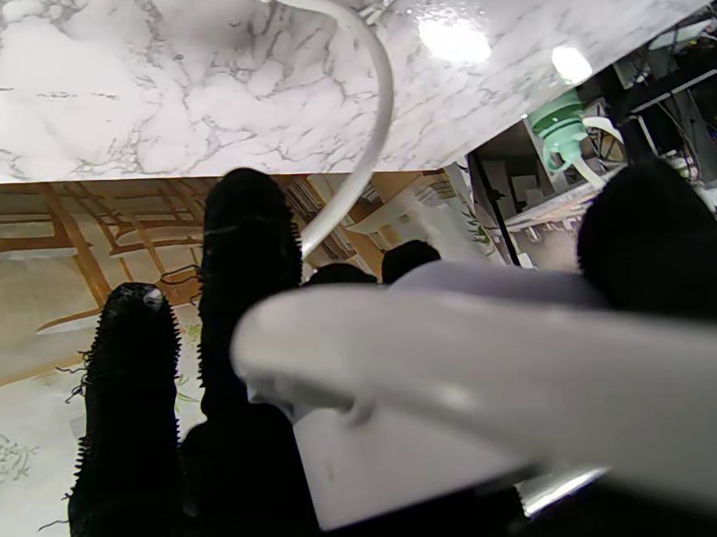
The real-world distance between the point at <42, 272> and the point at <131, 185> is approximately 25.0 centimetres.
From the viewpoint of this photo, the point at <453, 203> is 141.5 centimetres away.
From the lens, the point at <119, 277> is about 68.0 centimetres away.
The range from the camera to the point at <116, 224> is 72.9 centimetres.
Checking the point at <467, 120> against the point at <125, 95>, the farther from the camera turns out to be the point at <467, 120>.
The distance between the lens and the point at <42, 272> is 61.9 centimetres.
